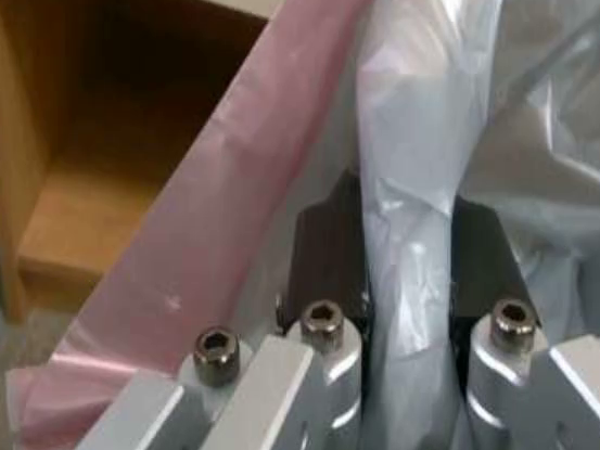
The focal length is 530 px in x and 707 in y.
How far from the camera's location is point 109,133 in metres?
0.532

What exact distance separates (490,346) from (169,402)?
0.179 ft

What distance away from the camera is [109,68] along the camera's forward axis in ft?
1.899

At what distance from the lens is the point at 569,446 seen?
0.079 m

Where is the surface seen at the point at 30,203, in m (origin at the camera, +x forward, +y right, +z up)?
(0.455, -0.223, 0.014)

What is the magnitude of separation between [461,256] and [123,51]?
563 millimetres

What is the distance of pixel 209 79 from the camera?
24.29 inches

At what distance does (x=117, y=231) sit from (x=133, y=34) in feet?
0.746

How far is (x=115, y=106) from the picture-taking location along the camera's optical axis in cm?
55.3

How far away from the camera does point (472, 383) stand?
95mm

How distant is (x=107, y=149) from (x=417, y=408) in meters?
0.478

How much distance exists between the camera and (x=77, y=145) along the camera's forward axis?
513mm

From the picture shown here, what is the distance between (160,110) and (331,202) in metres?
0.477

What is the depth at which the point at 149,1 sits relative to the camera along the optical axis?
0.630 meters

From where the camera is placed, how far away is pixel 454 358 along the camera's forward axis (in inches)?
3.94

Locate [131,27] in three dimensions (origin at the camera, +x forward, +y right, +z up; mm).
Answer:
(628, -196, 175)

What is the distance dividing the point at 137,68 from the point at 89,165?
124 mm

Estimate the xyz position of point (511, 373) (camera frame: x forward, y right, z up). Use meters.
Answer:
(0.088, 0.036, -0.019)
